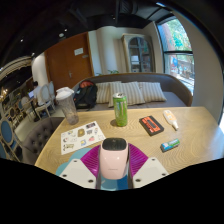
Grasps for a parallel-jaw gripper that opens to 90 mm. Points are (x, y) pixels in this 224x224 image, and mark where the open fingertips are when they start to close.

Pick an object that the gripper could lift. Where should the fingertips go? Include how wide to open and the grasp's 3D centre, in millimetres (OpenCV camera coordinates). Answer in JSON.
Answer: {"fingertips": [[167, 141], [172, 151]], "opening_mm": 52, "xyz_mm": [225, 132, 262]}

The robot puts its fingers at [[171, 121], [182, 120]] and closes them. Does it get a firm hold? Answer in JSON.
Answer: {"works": false, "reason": "finger_hits_object"}

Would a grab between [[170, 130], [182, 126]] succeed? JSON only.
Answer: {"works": false, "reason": "off_balance"}

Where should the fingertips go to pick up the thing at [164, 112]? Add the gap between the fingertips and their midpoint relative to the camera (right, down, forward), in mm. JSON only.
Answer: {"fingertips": [[166, 123], [178, 121]], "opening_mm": 81, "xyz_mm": [308, 55, 367]}

